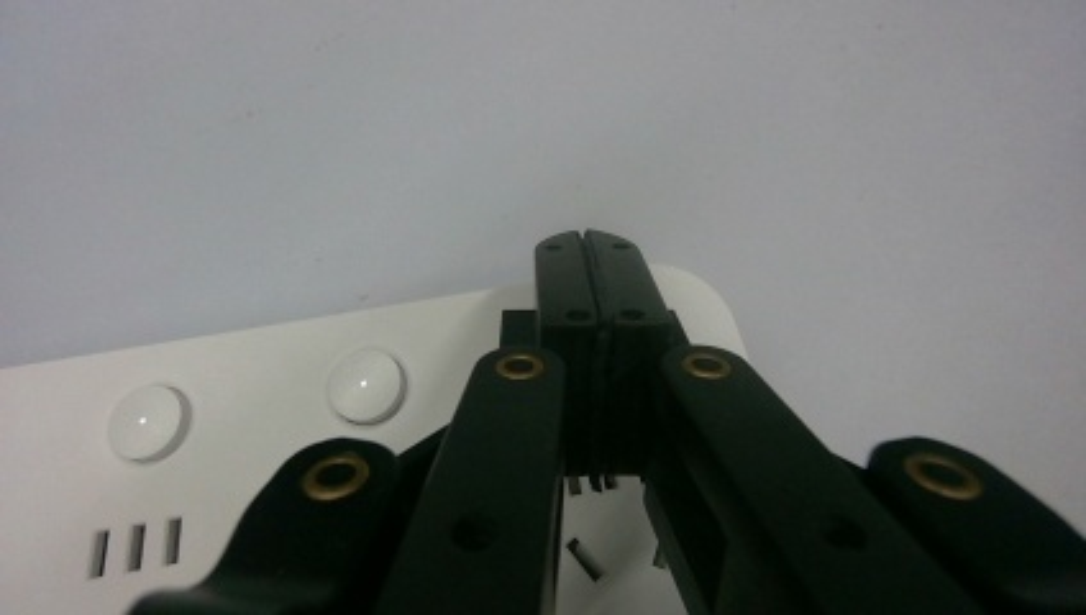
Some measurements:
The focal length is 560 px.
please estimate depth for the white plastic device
10.4 centimeters
